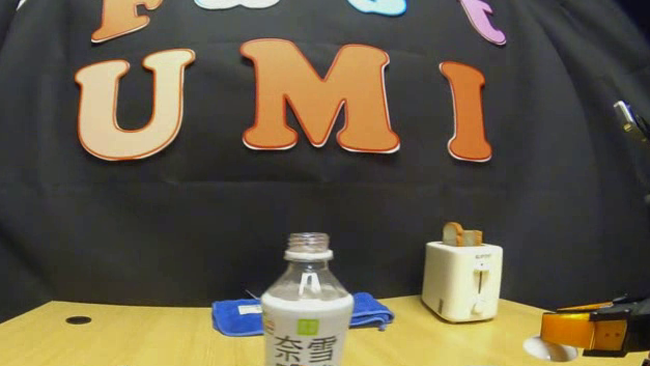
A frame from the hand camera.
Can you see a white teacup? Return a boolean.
False
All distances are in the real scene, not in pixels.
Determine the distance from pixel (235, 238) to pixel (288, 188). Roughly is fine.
17 cm
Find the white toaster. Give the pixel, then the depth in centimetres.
(462, 280), 61 cm
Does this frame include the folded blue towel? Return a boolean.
True
